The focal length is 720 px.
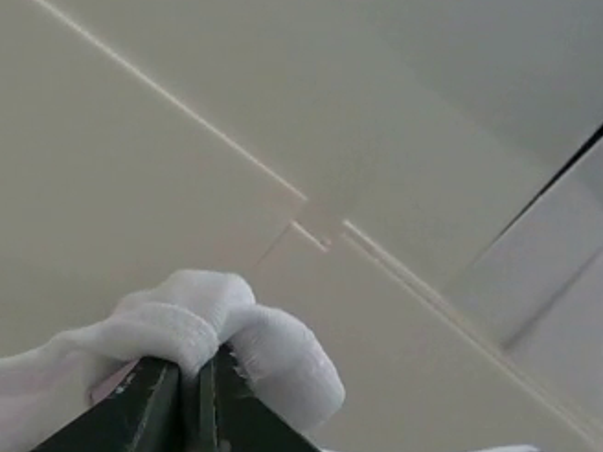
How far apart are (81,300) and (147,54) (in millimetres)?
315

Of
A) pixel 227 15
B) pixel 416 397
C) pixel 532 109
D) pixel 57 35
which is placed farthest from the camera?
pixel 532 109

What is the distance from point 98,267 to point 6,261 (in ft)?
0.40

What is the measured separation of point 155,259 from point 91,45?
31.4 cm

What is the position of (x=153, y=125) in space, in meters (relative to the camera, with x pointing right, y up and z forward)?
(-0.163, 0.110, 0.783)

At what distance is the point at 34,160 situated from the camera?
2.301 ft

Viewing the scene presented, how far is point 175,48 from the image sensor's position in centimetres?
76.2

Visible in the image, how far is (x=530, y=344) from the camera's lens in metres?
1.91

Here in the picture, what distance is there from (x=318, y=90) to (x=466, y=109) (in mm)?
328

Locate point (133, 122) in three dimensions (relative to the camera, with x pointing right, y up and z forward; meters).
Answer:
(-0.180, 0.111, 0.760)

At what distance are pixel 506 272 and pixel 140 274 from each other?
0.99 meters

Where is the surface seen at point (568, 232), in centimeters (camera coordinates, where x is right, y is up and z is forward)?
(61.2, -1.8, 174.0)

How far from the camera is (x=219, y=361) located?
125 millimetres

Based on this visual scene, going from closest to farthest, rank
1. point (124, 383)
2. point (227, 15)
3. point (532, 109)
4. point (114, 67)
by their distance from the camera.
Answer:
point (124, 383) → point (114, 67) → point (227, 15) → point (532, 109)

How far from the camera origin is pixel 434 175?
1.23 meters

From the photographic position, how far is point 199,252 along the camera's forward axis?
0.96m

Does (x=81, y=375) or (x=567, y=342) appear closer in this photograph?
(x=81, y=375)

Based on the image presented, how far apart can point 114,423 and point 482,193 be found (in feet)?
4.33

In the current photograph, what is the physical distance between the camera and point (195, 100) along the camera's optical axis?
32.14 inches

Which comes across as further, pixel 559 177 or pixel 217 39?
pixel 559 177

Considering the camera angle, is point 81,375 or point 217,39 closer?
point 81,375

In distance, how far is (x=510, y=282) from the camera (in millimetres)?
1688

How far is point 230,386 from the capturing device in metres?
0.11
